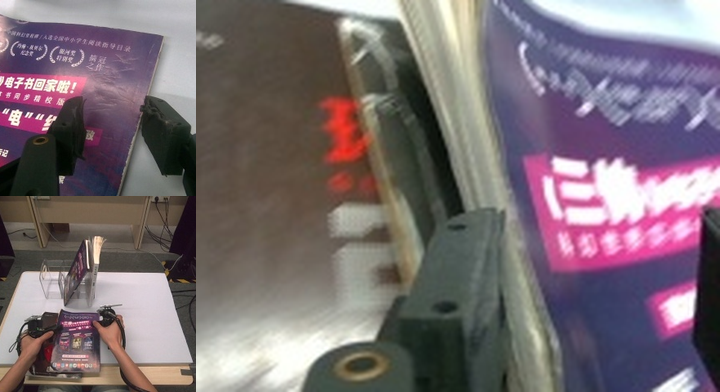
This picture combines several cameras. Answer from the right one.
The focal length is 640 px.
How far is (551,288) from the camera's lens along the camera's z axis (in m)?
0.115

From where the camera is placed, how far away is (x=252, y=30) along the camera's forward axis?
0.149m

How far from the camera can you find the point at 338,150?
0.141 m

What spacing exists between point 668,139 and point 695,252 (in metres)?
0.037

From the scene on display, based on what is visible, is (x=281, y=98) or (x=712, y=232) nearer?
(x=712, y=232)

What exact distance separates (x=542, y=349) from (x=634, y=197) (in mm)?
72

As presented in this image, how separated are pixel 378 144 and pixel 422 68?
1.9 centimetres

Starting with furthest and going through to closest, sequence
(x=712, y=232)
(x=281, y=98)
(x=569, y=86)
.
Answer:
(x=569, y=86) > (x=281, y=98) > (x=712, y=232)

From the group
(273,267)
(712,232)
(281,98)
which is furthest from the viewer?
(281,98)

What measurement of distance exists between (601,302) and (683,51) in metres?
0.106

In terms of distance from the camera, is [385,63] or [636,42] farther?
[636,42]

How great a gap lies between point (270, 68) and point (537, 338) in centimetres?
8.6

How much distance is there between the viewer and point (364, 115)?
0.484 ft

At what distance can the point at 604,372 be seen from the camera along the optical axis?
125 mm

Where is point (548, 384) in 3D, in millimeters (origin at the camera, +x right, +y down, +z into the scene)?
(14, 29, 96)

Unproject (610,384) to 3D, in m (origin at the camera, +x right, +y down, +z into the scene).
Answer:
(0.031, 0.038, 0.124)

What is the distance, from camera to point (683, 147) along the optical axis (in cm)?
17.6

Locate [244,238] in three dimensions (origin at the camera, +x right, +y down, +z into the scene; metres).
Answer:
(-0.039, 0.008, 0.123)

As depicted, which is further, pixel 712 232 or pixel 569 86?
pixel 569 86

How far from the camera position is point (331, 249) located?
0.422ft

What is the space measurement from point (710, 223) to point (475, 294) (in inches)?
1.58

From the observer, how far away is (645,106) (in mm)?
179

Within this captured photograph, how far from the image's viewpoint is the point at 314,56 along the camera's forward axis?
0.152 metres
